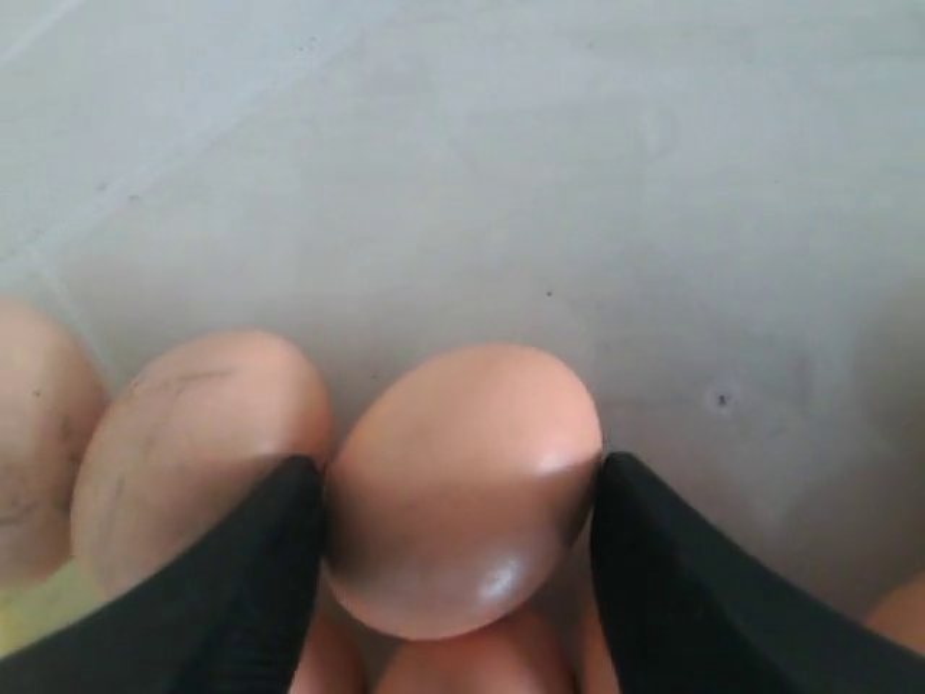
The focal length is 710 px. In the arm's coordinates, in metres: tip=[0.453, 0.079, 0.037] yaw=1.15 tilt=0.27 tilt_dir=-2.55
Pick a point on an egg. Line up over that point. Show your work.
Egg: at (464, 493)
Going straight down, the gripper lands at: (457, 507)
Gap right in the picture: about 0.004 m
Gap up in the picture: about 0.009 m
Picture right, in the arm's axes = (cos(yaw), sin(yaw)) = (cos(1.15), sin(1.15)) = (0.408, 0.913)
Picture up, in the arm's axes = (-sin(yaw), cos(yaw)) = (-0.913, 0.408)
Move = gap right * picture right + gap up * picture up = 0.004 * (0.408, 0.913) + 0.009 * (-0.913, 0.408) = (-0.007, 0.007) m
Goal = tip + move = (0.453, 0.079) + (-0.007, 0.007) = (0.446, 0.086) m
Distance to move = sqrt((-0.007)^2 + 0.007^2) = 0.010 m
Lined up to begin with (within 0.02 m)? 0.010 < 0.02, so yes
